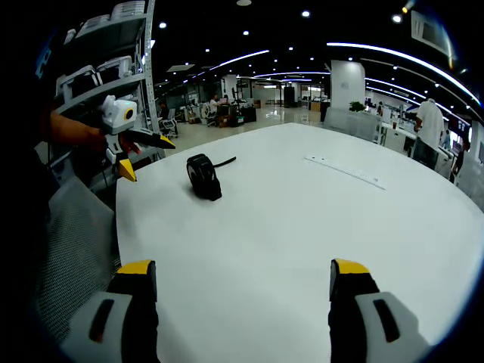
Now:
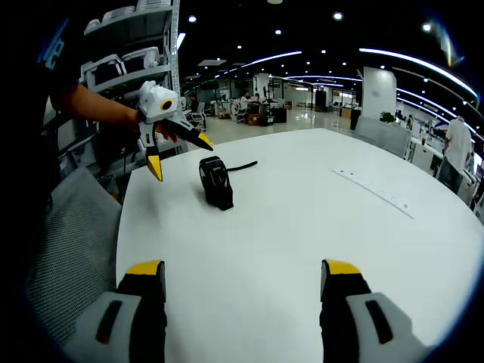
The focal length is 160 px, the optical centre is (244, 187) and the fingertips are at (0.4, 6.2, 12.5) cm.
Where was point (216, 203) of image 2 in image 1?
[206, 195]
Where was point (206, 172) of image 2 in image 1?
[194, 168]
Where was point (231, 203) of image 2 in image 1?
[220, 193]
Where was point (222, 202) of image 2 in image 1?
[212, 193]
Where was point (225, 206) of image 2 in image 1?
[215, 197]
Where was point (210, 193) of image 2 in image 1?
[199, 187]
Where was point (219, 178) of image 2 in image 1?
[208, 171]
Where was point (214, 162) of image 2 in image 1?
[201, 158]
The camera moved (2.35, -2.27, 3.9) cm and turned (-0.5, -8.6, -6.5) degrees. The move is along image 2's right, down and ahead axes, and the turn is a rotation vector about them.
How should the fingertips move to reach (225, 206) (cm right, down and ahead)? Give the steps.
Match in image 1: (215, 197)
Lens distortion: small
With the camera's turn undone = (215, 197) rotated by (0.5, 8.6, 6.5) degrees = (238, 194)
Disparity in x = 238 − 225 = 13 px
Pixels from centre = 238 − 244 = -6 px
Depth = (focal length × move right − pixels from centre × move ahead) ÷ disparity = (160 × 2.35 − (-6) × 3.9) ÷ 13 = (376 − (-23.4)) ÷ 13 = 399.4 ÷ 13 = 30.7 cm
Right of the camera ≈ -3.7 cm
Down from the camera ≈ 3.8 cm
From the fingertips = (right, down, depth) − fingertips = (-3.7, 3.8, 30.7) − (0.4, 6.2, 12.5) = (-4.1, -2.4, 18.2) cm
Between the fingers? no
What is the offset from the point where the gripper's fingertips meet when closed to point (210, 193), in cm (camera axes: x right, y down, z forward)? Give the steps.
Match in image 1: (199, 187)
Lens distortion: small
With the camera's turn undone = (199, 187) rotated by (0.5, 8.6, 6.5) degrees = (224, 182)
Disparity in x = 224 − 210 = 14 px
Pixels from centre = 224 − 244 = -20 px
Depth = (focal length × move right − pixels from centre × move ahead) ÷ disparity = (160 × 2.35 − (-20) × 3.9) ÷ 14 = (376 − (-78)) ÷ 14 = 454 ÷ 14 = 32.4 cm
Right of the camera ≈ -7.1 cm
Down from the camera ≈ 1.2 cm
From the fingertips = (right, down, depth) − fingertips = (-7.1, 1.2, 32.4) − (0.4, 6.2, 12.5) = (-7.5, -5.0, 19.9) cm
Between the fingers? no
